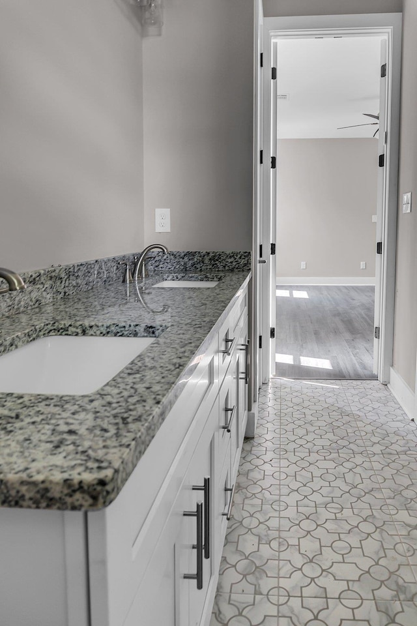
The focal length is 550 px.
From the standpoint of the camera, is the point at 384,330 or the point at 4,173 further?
the point at 384,330

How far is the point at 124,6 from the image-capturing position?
2.35 metres

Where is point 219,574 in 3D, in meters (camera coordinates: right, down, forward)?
(0.03, 0.79, 1.65)

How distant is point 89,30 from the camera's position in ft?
6.42

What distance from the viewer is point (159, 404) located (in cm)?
63

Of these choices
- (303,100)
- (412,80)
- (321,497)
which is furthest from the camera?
(303,100)

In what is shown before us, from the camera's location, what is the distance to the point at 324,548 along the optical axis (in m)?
1.79

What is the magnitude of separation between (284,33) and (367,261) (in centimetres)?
647

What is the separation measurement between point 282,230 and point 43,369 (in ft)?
28.2

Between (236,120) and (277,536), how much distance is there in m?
1.83

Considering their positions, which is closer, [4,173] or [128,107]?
[4,173]

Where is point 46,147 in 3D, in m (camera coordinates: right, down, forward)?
(-0.48, -0.49, 1.61)

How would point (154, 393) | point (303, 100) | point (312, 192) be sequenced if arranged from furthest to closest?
point (312, 192) → point (303, 100) → point (154, 393)

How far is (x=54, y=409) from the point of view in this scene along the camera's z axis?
24.5 inches

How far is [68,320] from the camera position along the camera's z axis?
4.02 feet

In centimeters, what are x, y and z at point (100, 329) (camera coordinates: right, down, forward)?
(-23, 4, 118)

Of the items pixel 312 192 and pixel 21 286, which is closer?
pixel 21 286

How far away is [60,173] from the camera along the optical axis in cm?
171

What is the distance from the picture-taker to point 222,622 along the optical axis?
4.76 ft

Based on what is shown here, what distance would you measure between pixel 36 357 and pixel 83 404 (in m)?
0.53

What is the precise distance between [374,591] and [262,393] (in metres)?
1.94

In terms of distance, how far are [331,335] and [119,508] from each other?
491cm

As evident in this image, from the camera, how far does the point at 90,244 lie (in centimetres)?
201
